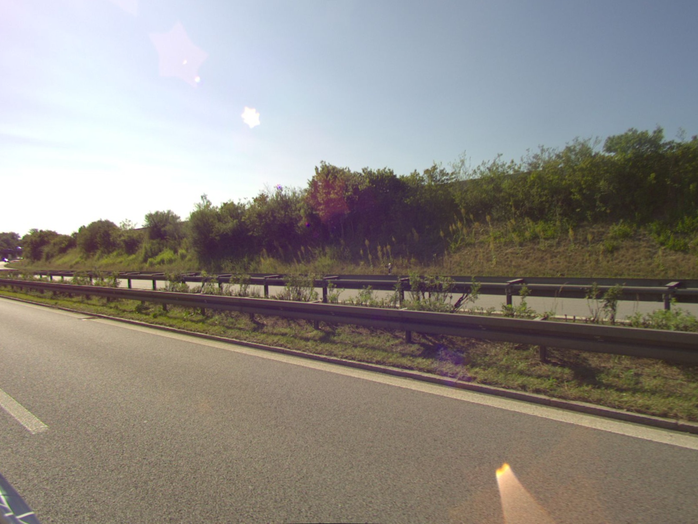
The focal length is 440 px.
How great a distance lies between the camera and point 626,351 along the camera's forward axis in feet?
15.4

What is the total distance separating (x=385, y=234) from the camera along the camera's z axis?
102ft

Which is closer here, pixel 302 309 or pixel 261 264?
pixel 302 309

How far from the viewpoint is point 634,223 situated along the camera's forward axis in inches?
840

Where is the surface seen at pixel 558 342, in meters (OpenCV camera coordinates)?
(2.41, 0.90, 5.11)

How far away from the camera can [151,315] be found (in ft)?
38.3

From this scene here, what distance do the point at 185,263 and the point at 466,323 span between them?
4438 cm

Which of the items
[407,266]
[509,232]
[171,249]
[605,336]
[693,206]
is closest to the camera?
[605,336]

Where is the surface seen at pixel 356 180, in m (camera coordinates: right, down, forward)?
(0.55, -5.94, 32.63)

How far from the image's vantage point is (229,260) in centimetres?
4006

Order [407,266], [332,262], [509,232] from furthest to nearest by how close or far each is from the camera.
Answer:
[332,262]
[407,266]
[509,232]

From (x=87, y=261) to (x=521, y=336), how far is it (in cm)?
8228

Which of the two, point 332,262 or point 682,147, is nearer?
point 682,147

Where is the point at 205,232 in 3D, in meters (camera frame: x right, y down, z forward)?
(-14.32, -2.92, 42.93)

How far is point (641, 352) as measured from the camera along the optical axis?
4.62 metres

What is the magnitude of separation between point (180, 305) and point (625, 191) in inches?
860

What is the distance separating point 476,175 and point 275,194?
19.1m

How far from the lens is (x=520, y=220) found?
2566 cm

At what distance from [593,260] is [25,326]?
72.1 feet

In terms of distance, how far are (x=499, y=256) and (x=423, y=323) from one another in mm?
18915

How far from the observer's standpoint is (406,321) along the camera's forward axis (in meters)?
6.45

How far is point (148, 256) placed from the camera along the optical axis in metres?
52.9
